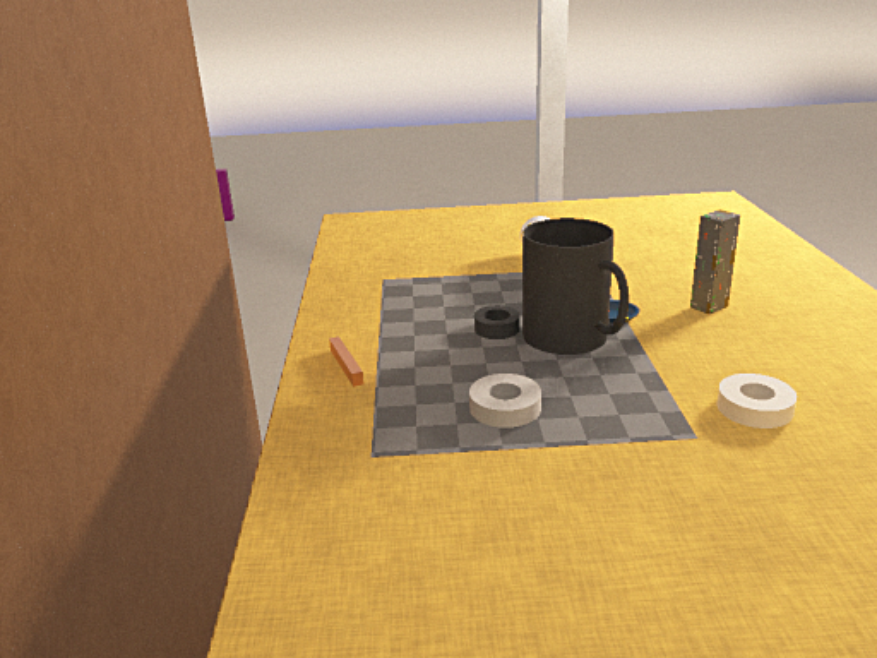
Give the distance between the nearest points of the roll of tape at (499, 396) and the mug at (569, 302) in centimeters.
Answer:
9 centimeters
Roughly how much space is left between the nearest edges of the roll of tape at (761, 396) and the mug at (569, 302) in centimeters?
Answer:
12 centimeters
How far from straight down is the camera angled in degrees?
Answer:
64 deg
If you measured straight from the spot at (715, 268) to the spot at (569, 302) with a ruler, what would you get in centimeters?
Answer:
20 centimeters
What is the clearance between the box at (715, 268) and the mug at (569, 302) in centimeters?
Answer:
13 centimeters
